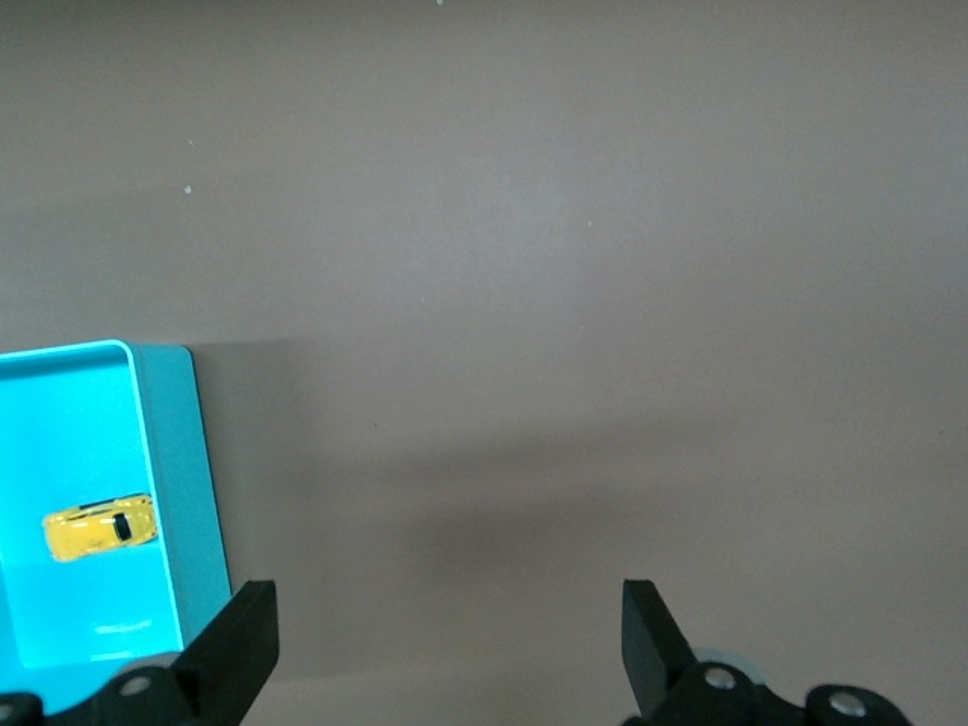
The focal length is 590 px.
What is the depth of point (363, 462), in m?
0.555
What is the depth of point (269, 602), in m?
0.145
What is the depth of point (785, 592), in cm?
55.6
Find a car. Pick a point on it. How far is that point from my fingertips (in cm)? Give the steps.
Where the fingertips would meet: at (451, 591), depth ≈ 16.4 cm
Car: at (100, 530), depth ≈ 52.9 cm
Forward = object depth - fingertip depth = 52.9 - 16.4 = 36.5 cm
Right of the fingertips ≈ -34.3 cm
Down from the fingertips ≈ 8.4 cm
Distance = √(forward² + right² + down²) = √(36.5² + (-34.3)² + 8.4²) = 50.8 cm
